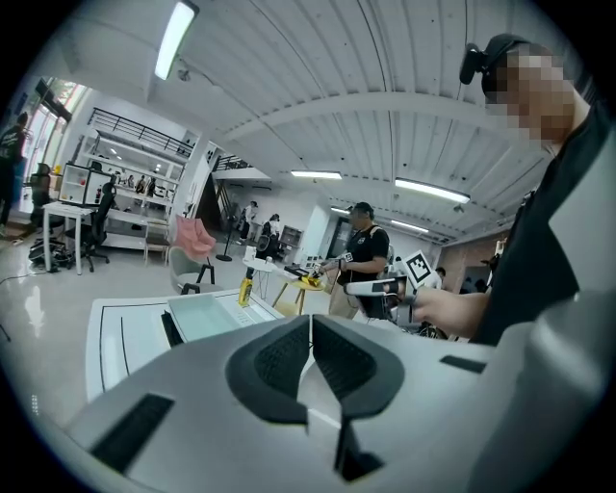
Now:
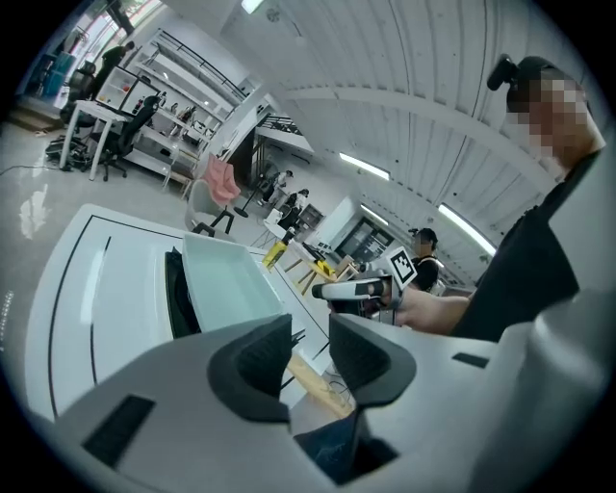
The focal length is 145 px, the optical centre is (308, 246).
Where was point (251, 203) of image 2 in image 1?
[231, 246]
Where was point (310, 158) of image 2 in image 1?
[270, 184]
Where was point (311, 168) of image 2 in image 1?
[274, 192]
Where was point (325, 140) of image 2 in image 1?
[275, 164]
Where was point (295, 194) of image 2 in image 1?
[268, 223]
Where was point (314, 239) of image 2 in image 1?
[301, 256]
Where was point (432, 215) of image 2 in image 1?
[395, 191]
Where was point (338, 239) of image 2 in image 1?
[324, 246]
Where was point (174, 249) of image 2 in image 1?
[165, 311]
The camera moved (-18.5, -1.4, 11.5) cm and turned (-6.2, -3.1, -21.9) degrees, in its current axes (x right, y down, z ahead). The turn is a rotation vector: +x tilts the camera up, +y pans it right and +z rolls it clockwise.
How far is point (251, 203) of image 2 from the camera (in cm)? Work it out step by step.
Match in image 1: (231, 246)
Lens distortion: small
With the camera's turn undone = (231, 246) rotated by (6.2, 3.1, 21.9) degrees = (248, 204)
Parallax in x = 248 − 251 = -3 px, too small to triangulate
Depth ≈ 375.6 cm
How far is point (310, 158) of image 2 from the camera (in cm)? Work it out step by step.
Match in image 1: (270, 184)
Lens distortion: too large to triangulate
Depth ≈ 481.5 cm
